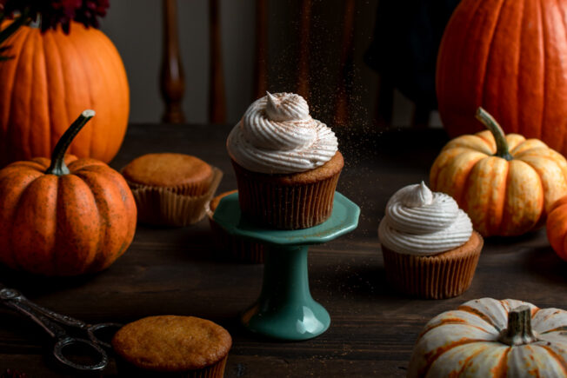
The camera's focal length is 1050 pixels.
depth from camera for the pleated paper cup at (289, 195)
a: 0.628 metres
b: 0.437 metres

a

How far from the camera would you say the teal cake stand at (287, 270) is?
a: 1.421 metres
b: 0.309 metres
c: 3.046 metres
d: 0.663 metres

d

What depth would a depth sensor at the camera report for the scissors handle loop at (79, 344)?
a: 0.639 metres
b: 2.167 metres
c: 1.176 metres
d: 3.991 metres

a

Looking at this photo, what's the depth of the golden cupcake top at (172, 343)?
a: 0.600 metres
b: 0.913 metres

a

Of the small frosted cupcake at (284, 162) and the surface at (63, 270), which one is farther from the camera?
a: the surface at (63, 270)
b: the small frosted cupcake at (284, 162)

a

Could you estimate how far the swirled white frosting at (281, 136) is from the camera?
a: 0.611 metres
b: 0.301 metres

a

i need the depth for the surface at (88, 221)
a: 0.704 metres
b: 0.421 metres

a

